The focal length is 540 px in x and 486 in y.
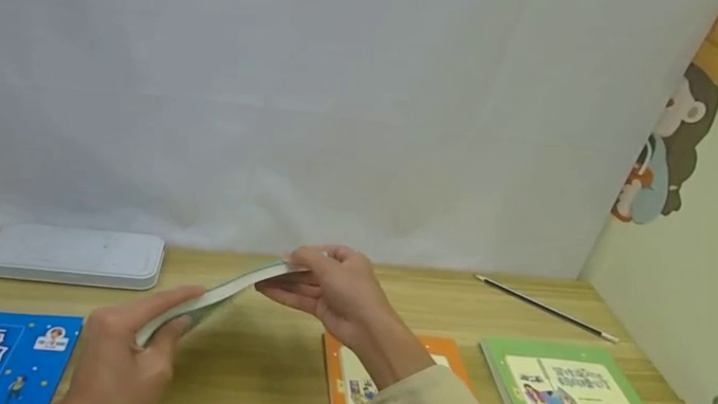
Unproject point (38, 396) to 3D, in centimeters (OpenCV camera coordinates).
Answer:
(-29.6, 20.2, 45.6)

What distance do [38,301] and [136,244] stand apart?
0.443ft

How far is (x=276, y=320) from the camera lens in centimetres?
63.2

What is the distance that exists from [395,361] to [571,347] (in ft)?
1.165

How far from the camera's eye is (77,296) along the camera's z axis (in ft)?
1.861

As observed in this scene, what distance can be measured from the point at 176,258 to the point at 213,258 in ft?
0.163

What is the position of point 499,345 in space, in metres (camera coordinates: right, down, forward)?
(0.161, 0.187, 0.668)

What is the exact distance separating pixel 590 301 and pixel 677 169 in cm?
21.9

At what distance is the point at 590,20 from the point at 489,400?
1.560 feet

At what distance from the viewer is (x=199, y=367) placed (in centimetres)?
54.6

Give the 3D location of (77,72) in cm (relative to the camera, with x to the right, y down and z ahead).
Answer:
(-32.1, -16.5, 57.5)

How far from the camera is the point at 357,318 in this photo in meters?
0.443

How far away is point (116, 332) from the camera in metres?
0.338

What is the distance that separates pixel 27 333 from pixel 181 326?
9.51 inches

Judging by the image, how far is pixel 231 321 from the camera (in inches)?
24.13

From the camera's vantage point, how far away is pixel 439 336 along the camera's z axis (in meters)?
0.665

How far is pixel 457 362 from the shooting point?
63.0 cm

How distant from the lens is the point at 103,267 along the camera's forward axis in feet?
1.968
